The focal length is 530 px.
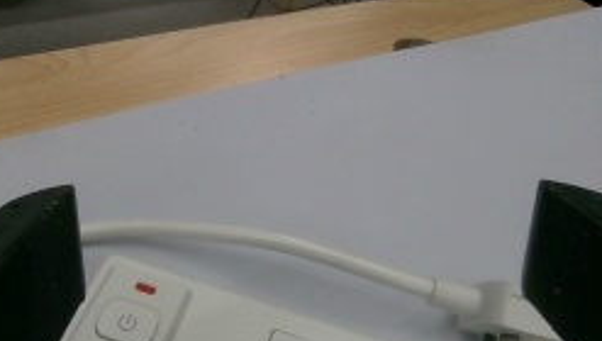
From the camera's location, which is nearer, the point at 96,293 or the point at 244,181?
the point at 96,293

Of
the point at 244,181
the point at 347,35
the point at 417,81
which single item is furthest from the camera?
the point at 347,35

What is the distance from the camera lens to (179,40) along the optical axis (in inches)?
14.40

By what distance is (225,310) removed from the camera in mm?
172

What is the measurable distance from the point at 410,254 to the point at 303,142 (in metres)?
0.081

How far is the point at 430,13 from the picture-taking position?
472 mm

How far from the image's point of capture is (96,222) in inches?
8.06

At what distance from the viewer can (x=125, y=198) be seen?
228mm

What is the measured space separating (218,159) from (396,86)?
0.443 ft

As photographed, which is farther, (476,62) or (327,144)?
(476,62)

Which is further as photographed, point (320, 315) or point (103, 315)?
point (320, 315)

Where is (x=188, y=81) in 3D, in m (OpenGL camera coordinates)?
(-0.072, 0.057, -0.335)

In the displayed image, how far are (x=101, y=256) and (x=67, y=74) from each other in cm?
15.9

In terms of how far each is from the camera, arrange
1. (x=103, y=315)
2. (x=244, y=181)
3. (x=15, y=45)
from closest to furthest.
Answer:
1. (x=103, y=315)
2. (x=244, y=181)
3. (x=15, y=45)

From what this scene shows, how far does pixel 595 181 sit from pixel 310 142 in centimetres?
16.1

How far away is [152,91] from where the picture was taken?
32.0 centimetres

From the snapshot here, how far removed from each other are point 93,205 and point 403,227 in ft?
0.461

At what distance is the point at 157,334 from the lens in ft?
0.518

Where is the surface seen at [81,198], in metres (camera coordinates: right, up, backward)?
(-0.096, -0.012, -0.223)

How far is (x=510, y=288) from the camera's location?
191 mm

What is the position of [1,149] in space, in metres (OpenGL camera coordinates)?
(-0.139, 0.010, -0.232)

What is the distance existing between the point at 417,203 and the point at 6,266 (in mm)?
220

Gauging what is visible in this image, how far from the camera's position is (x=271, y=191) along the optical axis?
0.251 meters
